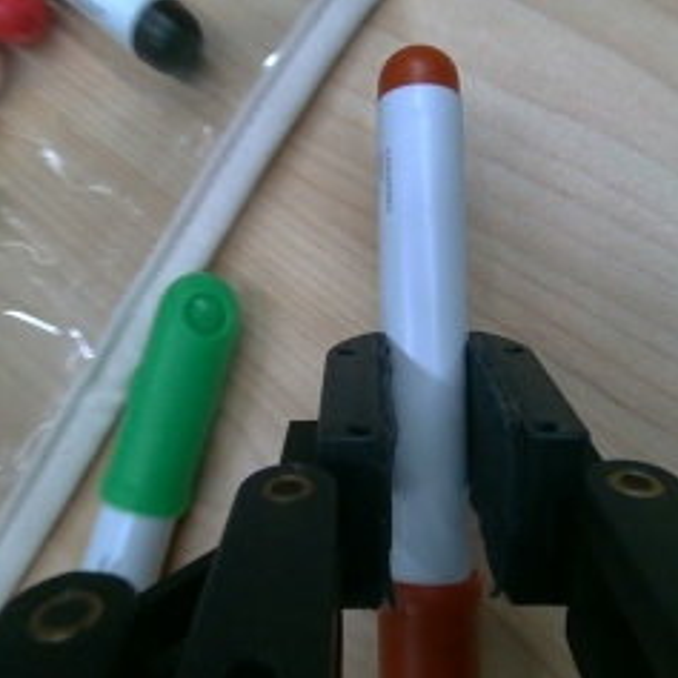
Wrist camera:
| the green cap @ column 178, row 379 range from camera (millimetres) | 119 |
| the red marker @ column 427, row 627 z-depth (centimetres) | 9 |
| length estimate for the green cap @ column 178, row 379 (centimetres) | 5 |
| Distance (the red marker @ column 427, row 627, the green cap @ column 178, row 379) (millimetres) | 64 |
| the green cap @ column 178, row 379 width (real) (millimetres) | 17 |
